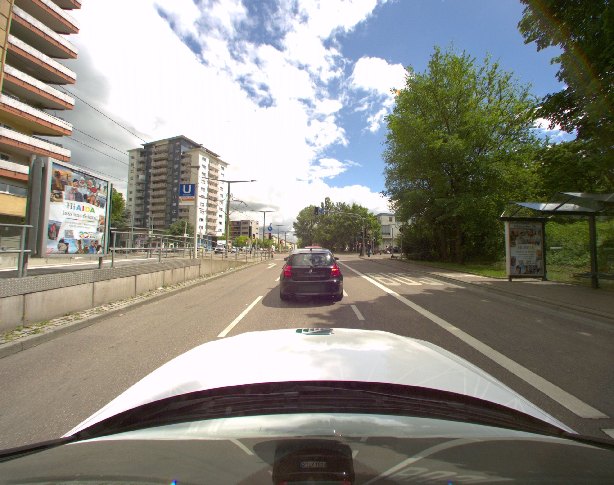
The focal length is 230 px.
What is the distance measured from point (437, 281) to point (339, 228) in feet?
166

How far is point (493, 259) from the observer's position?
16124 millimetres

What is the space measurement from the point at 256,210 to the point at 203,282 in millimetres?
45450

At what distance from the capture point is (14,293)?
3.73 m

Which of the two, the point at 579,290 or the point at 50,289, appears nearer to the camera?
the point at 50,289

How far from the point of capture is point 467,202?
40.4 feet

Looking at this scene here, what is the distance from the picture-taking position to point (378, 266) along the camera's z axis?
15.9 metres

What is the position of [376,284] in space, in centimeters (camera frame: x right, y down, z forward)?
(246, 159, 860)

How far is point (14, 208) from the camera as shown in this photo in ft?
67.4

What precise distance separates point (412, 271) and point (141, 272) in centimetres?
1204

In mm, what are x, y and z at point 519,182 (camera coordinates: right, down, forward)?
(13300, -3729, 14709)

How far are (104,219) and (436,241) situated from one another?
2173 cm

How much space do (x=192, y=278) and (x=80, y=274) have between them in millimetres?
4639

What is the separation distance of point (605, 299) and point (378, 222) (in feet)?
194

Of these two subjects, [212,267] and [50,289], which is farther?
[212,267]

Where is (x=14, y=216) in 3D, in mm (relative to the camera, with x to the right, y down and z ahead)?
(-27732, -2250, 21475)

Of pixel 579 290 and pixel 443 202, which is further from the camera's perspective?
pixel 443 202

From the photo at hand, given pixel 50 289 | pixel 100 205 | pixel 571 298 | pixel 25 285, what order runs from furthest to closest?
pixel 571 298
pixel 100 205
pixel 50 289
pixel 25 285

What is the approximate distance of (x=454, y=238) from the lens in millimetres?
18509

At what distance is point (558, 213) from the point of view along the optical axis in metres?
7.26

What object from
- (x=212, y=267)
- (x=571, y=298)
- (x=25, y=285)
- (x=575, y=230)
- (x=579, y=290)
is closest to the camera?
(x=25, y=285)

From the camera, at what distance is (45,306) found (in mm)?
4210

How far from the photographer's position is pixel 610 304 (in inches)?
200
